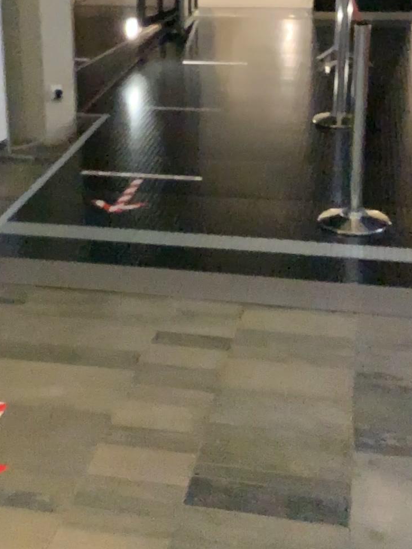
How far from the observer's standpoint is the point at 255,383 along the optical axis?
10.4ft

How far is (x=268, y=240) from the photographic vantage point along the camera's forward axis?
171 inches

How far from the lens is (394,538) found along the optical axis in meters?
2.45

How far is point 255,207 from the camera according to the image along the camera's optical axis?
488 centimetres

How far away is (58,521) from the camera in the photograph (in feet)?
8.13

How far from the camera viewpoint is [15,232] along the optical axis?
4.46 m

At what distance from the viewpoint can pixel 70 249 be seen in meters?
4.28

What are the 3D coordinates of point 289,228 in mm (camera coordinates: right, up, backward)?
(423, 237, -4608)

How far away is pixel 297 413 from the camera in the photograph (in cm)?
301

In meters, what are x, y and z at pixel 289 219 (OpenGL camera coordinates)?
(0.44, 0.29, -4.76)

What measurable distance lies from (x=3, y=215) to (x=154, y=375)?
1.79 meters

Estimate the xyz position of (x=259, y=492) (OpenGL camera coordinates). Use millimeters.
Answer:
(148, -603, -2617)

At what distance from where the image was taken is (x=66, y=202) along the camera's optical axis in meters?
4.83
